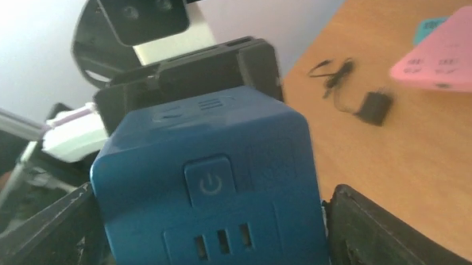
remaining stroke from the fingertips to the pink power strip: 32 cm.
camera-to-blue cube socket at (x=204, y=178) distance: 8 cm.
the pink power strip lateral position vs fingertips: Right: 29 cm.
